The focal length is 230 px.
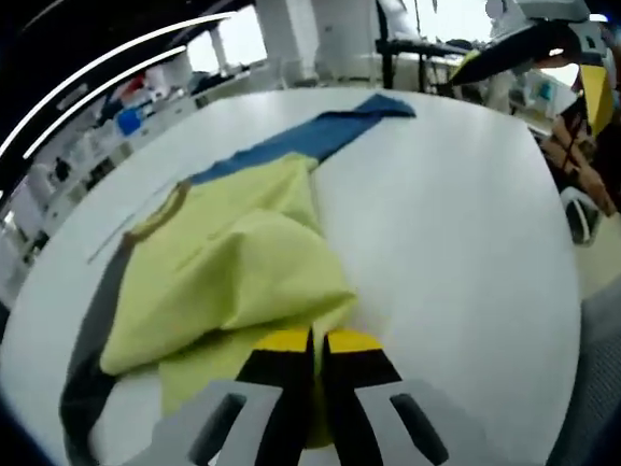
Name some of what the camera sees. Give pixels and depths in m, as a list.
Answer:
- yellow cloth [231, 280]: 0.126 m

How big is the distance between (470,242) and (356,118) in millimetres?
292

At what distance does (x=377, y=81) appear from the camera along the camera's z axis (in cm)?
161.6

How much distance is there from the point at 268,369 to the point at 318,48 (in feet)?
15.233

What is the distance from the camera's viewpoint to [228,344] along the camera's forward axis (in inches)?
4.95

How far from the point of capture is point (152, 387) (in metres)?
0.111

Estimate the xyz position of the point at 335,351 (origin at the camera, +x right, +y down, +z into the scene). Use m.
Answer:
(0.010, 0.050, 0.087)

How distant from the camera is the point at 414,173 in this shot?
220 millimetres

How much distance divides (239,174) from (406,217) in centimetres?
20.8

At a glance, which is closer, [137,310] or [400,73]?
[137,310]

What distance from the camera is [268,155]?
0.308m

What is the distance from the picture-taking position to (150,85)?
3724 millimetres

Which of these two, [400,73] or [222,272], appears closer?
[222,272]

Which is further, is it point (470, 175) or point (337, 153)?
point (337, 153)

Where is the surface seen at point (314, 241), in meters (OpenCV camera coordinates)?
(0.002, 0.005, 0.129)

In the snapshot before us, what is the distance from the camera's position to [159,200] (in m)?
0.303

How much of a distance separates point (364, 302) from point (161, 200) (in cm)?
32.4

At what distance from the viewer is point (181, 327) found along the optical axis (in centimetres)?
12.1
